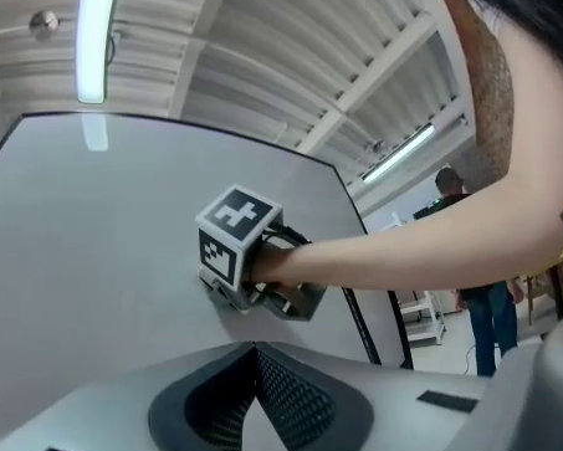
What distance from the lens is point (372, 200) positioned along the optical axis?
375.8cm

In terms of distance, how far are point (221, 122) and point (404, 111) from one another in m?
2.267

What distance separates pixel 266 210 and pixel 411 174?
13.445ft

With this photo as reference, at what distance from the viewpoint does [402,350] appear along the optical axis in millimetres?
534

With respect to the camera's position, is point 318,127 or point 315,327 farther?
point 318,127

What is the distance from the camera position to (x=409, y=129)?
7.967 ft

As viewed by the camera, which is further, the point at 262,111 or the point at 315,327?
the point at 262,111

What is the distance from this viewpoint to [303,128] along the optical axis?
2106 mm

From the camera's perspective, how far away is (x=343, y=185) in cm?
83.7

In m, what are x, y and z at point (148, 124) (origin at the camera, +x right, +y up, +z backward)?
(-0.345, 0.285, -0.406)

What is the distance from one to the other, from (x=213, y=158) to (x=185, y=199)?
164 mm

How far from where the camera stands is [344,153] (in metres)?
2.670

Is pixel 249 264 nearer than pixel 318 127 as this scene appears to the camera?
Yes

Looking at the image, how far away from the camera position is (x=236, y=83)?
1448 mm

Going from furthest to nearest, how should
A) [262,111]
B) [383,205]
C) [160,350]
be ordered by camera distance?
[383,205] → [262,111] → [160,350]

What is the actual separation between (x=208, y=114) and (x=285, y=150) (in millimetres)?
1379

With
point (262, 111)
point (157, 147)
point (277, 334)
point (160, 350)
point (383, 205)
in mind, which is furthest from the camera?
point (383, 205)

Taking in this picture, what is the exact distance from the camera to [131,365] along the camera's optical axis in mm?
167

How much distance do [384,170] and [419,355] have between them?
302.7 cm

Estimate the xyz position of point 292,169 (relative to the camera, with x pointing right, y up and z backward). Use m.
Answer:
(0.041, 0.196, -0.656)

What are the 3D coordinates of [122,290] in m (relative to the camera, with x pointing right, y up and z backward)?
(-0.241, -0.094, -0.213)

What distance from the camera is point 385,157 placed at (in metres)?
2.706

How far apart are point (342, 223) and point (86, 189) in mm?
722
